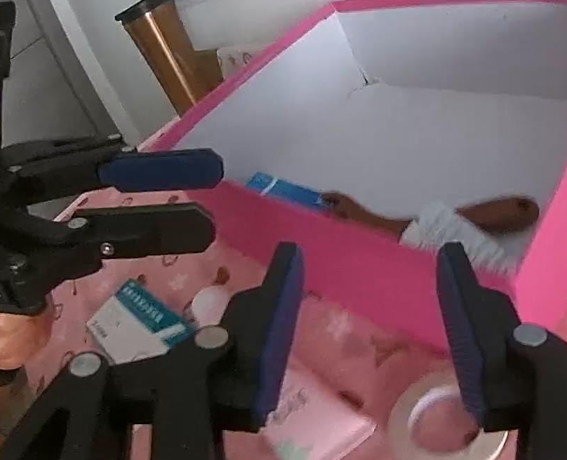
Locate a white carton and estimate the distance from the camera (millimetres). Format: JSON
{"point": [140, 324], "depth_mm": 323}
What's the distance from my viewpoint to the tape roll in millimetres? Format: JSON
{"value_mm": 189}
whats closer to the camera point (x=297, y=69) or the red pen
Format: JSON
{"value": null}
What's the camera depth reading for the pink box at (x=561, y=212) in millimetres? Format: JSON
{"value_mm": 138}
